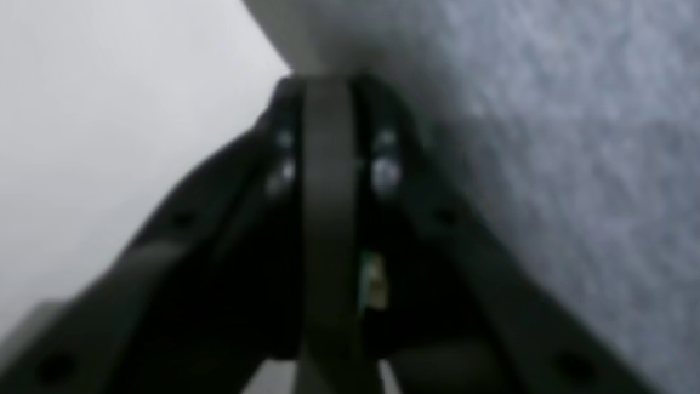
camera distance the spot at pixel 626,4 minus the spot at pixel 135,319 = 5.3 centimetres
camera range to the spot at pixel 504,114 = 11.8 centimetres
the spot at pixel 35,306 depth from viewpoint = 12.0 centimetres
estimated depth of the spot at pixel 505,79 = 11.6 centimetres
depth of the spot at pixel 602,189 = 12.4 centimetres
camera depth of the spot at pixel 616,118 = 12.3 centimetres
